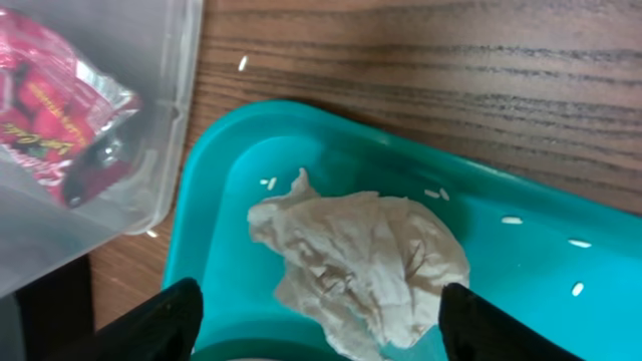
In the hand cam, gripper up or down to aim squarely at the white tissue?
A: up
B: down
A
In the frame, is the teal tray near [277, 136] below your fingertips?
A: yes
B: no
B
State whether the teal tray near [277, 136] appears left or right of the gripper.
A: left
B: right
A
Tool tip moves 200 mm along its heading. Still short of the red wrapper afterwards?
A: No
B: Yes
A
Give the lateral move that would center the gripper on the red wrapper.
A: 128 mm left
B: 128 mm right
A
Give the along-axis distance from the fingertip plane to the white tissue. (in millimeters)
8 mm
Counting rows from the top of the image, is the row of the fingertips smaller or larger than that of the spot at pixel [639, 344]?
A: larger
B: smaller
B
